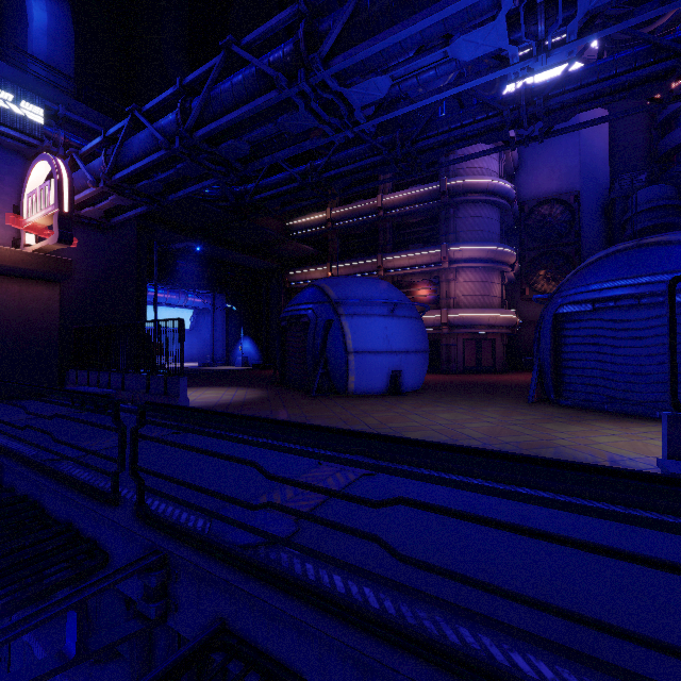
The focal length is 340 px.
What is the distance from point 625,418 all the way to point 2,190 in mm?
25184

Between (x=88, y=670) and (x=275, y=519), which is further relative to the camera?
(x=88, y=670)

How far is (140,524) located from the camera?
11.7 ft

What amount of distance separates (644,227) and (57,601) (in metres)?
31.0

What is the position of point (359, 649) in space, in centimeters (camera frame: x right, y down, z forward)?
(11, 189, 208)

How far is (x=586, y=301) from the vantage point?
33.6 ft

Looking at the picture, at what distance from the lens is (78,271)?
1775 cm

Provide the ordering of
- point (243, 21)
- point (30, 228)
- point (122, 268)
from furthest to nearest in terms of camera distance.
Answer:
point (243, 21) > point (122, 268) > point (30, 228)

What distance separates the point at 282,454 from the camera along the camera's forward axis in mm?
6348

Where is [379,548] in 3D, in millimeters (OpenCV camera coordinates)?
(385, 2063, 3377)

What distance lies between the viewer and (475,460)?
186cm

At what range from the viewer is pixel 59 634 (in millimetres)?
5277

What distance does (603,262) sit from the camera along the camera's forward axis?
10.3m

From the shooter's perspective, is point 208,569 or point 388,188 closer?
point 208,569

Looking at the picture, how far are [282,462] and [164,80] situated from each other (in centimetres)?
3571

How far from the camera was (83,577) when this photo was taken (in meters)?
3.40

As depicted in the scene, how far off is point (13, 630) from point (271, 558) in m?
1.81

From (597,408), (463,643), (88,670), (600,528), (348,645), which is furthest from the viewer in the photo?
(597,408)

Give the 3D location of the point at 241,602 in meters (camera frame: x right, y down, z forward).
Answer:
(-0.76, 2.01, 2.61)

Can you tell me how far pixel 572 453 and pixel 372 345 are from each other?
807cm

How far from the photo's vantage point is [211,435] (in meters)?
3.10

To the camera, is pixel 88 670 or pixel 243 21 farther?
pixel 243 21

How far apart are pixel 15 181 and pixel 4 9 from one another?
15.9 meters
